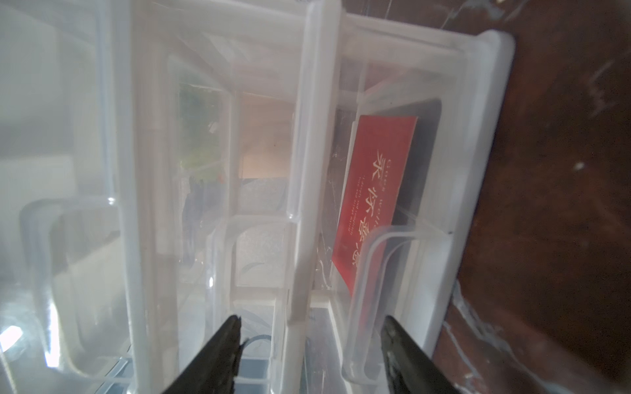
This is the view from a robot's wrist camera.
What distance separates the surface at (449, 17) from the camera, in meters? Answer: 0.119
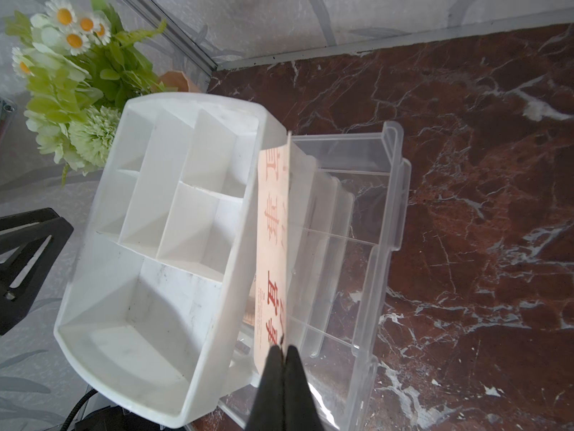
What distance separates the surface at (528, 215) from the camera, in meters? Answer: 0.270
